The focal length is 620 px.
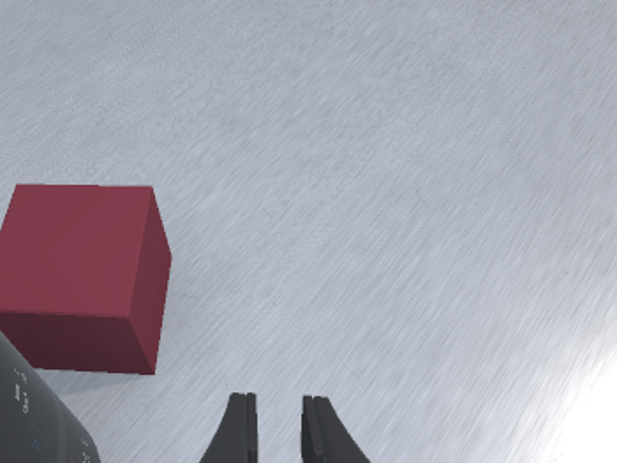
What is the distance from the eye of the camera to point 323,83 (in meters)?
0.340

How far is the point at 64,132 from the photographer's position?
31.5 centimetres

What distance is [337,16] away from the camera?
14.61 inches

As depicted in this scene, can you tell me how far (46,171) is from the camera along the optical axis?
0.987 feet

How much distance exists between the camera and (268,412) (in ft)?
0.793

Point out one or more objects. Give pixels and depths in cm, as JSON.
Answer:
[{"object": "block", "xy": [80, 277], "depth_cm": 20.8}]

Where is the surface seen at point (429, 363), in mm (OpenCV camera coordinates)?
(46, 51, 256)

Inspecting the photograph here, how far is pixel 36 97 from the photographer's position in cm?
32.9

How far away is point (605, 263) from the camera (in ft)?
0.933

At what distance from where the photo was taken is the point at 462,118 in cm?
32.8
